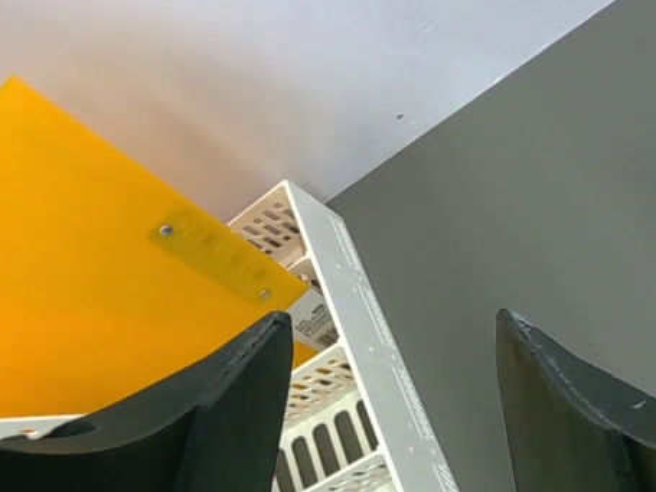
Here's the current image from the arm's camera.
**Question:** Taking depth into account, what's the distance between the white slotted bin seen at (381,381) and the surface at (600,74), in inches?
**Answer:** Approx. 12.3 inches

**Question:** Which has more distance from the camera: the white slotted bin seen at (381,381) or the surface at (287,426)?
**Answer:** The surface at (287,426)

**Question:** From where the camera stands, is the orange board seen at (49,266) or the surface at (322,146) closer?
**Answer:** The orange board seen at (49,266)

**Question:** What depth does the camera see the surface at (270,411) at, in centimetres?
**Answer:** Approx. 12.6 centimetres

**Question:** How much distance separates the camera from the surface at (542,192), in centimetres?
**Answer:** Approx. 44.7 centimetres

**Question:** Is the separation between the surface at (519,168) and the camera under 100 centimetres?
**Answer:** Yes

